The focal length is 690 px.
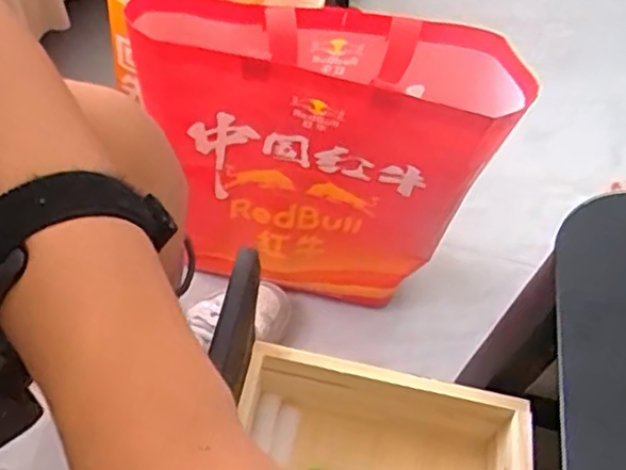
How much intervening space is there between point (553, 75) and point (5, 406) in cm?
111.8

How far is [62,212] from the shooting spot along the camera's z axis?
22.0cm

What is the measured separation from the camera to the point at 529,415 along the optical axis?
58.4 cm

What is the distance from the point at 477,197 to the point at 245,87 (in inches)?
23.01

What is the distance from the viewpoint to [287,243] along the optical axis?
840mm

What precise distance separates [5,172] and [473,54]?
0.46 m

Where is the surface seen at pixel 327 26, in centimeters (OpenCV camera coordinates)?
(1.3, -18.5, 60.2)

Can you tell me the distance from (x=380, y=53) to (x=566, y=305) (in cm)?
27.3

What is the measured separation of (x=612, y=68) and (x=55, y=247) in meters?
1.16

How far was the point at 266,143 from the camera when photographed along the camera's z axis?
68.4cm

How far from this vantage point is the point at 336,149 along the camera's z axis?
2.160ft

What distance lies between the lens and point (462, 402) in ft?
1.93

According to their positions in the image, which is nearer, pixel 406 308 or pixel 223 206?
pixel 223 206

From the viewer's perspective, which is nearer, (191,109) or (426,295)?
(191,109)

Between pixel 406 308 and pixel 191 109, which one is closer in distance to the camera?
pixel 191 109

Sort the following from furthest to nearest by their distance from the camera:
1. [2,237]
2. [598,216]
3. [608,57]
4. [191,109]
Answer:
[608,57] > [191,109] > [598,216] > [2,237]

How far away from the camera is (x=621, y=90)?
1156mm

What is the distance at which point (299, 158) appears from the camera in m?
0.69

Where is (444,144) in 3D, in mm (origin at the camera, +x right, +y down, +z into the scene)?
(112, -78, 594)

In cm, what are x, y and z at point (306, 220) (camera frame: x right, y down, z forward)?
(-0.8, -1.8, 81.1)

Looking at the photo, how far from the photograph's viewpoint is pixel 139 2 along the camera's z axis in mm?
560

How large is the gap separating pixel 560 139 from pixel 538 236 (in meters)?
0.23

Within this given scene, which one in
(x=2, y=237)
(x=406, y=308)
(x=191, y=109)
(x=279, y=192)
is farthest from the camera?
(x=406, y=308)
